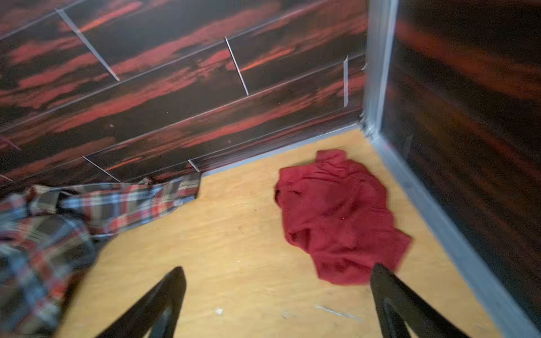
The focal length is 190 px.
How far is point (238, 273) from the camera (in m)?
0.339
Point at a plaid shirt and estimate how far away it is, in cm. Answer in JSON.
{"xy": [87, 205], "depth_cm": 52.5}
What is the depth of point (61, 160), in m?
0.491
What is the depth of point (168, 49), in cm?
35.1
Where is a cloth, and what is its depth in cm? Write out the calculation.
Position in the image: (337, 216)
Edges: (290, 244), (387, 194)
Apparent size = √((387 − 290)² + (244 − 194)²) = 109 px
Physical size ≈ 17.7 cm
Distance = focal length × physical size / apparent size = 190 × 17.7 / 109 = 30.9 cm
